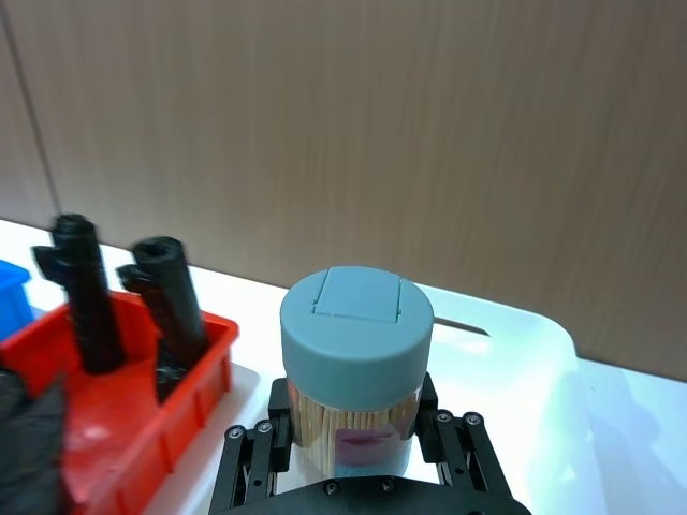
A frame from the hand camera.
Answer this for the image: the spot at pixel (129, 363) closer to the camera than the spot at pixel (191, 175)?
Options: Yes | No
Yes
Could you work out the distance between the spot at pixel (29, 39) and the spot at pixel (477, 152)?
Options: 58.5 cm | 115.9 cm | 29.5 cm
58.5 cm
I'm wondering how far the spot at pixel (191, 175) is from the spot at pixel (129, 363).
Options: 100.5 cm | 25.5 cm | 50.6 cm
25.5 cm
